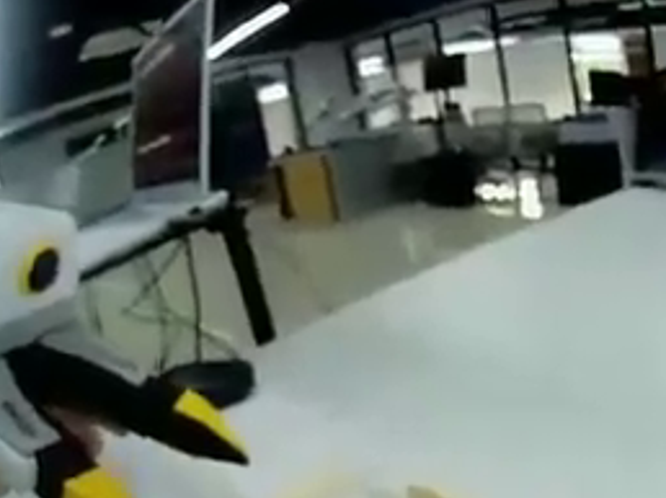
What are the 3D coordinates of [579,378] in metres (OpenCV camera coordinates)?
(0.176, 0.086, 0.355)

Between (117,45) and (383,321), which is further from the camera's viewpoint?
(117,45)

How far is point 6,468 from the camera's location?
19.2 cm

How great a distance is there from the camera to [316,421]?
14.90 inches

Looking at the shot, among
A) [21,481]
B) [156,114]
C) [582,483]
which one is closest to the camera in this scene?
[21,481]

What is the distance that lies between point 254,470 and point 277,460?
17 millimetres

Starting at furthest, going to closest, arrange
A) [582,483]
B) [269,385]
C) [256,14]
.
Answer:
1. [256,14]
2. [269,385]
3. [582,483]

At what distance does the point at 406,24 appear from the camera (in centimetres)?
533.2

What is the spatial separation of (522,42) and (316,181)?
2495 mm

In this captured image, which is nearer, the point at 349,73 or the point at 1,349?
the point at 1,349

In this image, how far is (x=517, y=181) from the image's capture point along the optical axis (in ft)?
15.351

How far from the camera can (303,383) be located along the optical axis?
44.6 cm

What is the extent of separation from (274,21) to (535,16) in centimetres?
256.6

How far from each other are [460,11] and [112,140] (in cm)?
356.7

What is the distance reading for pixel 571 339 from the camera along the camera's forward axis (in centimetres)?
41.5

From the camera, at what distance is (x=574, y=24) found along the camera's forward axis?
4852 millimetres

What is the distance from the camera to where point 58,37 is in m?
4.288

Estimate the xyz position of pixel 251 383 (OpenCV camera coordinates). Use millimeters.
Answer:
(-70, 111, 451)

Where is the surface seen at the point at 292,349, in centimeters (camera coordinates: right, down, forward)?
(-3.9, 9.6, 52.4)

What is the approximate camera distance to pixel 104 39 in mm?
4651

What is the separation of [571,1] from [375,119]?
2357mm

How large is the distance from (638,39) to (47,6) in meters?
5.252

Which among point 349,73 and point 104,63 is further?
point 349,73
